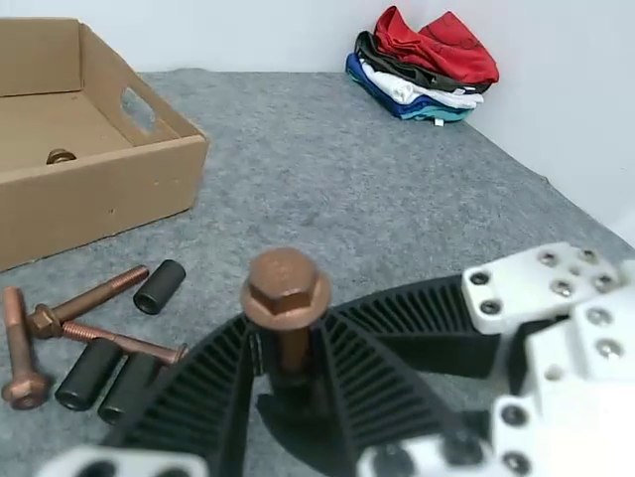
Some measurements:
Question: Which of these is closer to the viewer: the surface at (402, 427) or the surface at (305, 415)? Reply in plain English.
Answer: It's the surface at (402, 427).

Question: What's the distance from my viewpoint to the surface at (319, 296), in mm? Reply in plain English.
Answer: I'd say 110 mm.

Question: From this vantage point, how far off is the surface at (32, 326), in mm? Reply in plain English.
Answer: That's 240 mm.

